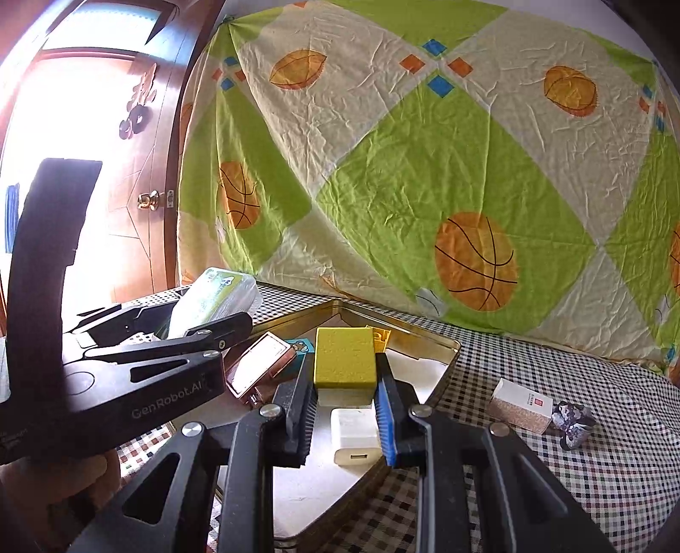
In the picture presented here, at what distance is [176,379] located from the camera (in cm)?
7.9

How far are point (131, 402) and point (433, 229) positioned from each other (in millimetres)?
432

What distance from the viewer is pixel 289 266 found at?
55.0cm

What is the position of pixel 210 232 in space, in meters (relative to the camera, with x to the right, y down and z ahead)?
(-0.356, -0.162, 0.625)

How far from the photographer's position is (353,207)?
0.45m

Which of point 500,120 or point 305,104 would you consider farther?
point 305,104

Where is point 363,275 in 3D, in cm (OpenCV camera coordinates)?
(3.9, -3.4, 50.3)

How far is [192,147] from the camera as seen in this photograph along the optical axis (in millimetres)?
540

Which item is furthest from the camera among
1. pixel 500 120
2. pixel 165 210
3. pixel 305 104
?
pixel 165 210

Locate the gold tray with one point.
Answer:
(442, 374)

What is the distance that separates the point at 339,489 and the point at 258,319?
0.32 meters

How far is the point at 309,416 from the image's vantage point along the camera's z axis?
87 millimetres

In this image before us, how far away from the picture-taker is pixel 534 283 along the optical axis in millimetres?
352

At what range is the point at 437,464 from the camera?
53 mm

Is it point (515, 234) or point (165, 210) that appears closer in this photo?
point (515, 234)

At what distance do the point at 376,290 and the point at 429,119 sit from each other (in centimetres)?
33.4

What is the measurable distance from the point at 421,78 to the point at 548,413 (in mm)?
535

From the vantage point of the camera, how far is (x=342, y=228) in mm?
482
